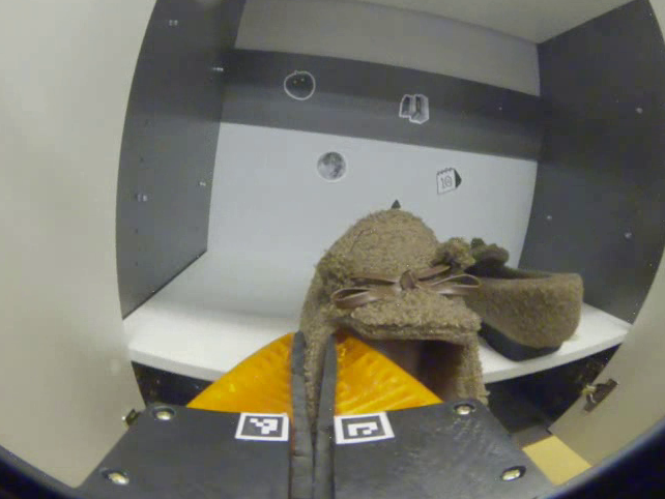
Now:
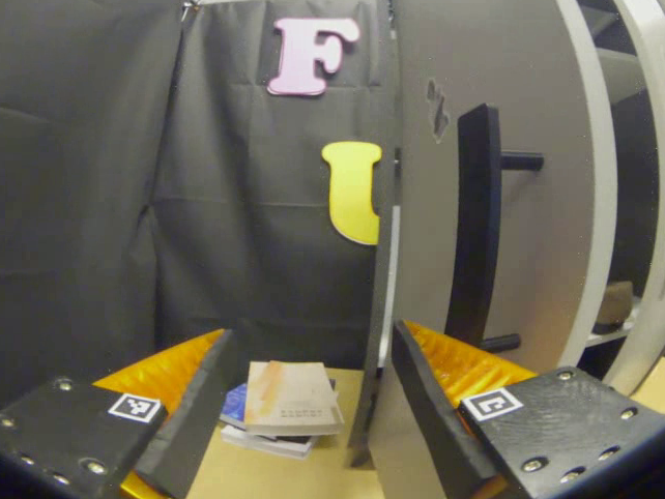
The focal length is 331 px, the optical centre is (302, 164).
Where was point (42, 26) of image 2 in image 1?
out of view
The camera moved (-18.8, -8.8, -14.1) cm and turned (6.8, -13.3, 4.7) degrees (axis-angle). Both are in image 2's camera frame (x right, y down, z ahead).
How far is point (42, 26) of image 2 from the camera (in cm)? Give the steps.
Match in image 1: out of view, so can't triangulate
Depth by eye ~ 56.1 cm
